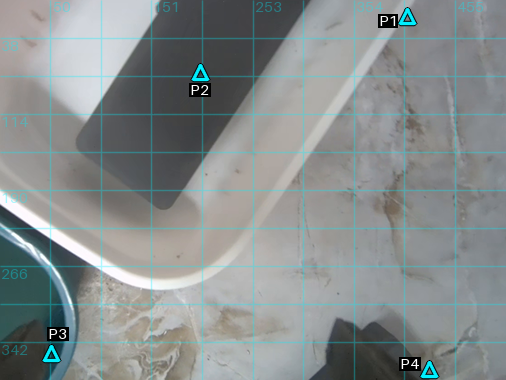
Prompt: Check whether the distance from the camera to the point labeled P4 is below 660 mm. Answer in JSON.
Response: {"result": true}

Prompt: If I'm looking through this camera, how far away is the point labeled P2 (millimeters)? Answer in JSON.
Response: {"result_mm": 172}

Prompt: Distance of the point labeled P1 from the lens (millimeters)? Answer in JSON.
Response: {"result_mm": 240}

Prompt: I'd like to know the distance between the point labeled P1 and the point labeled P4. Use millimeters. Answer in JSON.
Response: {"result_mm": 268}

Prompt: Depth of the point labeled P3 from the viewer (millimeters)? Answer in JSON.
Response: {"result_mm": 145}

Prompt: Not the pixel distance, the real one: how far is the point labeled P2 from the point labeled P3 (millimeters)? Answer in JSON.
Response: {"result_mm": 162}

